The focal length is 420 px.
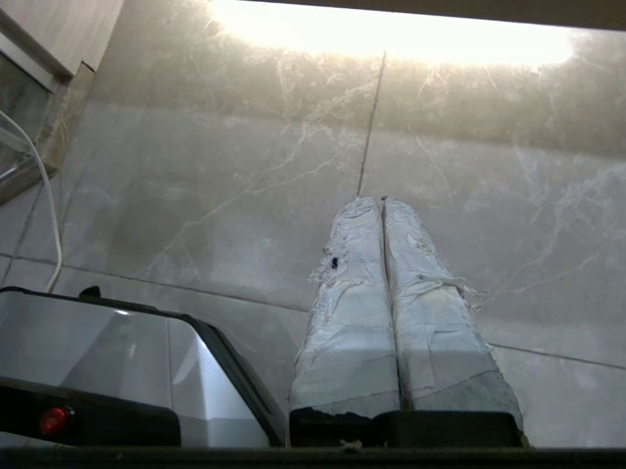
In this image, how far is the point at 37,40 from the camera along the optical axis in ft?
2.44

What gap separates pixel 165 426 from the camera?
41.9cm

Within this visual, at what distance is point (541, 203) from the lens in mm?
662

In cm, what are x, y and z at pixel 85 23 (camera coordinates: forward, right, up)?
(83.1, -42.9, 40.0)

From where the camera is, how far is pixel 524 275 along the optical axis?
2.079 feet

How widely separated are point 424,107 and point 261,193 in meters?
0.33

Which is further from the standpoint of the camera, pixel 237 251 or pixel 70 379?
pixel 237 251

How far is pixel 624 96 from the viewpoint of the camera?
696 millimetres

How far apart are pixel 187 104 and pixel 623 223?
2.594ft

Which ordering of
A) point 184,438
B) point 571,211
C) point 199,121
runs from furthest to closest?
1. point 199,121
2. point 571,211
3. point 184,438

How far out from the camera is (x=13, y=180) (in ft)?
2.62

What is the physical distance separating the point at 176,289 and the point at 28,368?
0.898ft

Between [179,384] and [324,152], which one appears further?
[324,152]

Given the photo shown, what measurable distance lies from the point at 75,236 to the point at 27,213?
11.3cm

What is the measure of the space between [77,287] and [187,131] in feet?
1.09

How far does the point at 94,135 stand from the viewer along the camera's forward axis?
2.746 feet

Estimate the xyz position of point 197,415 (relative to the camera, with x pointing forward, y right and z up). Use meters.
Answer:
(0.417, -0.111, -0.176)

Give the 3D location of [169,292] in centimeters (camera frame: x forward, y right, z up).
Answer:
(72.0, -23.6, -9.6)

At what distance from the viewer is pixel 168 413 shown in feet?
1.39

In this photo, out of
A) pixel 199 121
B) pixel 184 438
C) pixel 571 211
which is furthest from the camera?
pixel 199 121

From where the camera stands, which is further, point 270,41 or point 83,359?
point 270,41

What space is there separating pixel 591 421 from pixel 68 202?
0.93 meters

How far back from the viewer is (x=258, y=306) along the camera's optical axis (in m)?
0.69
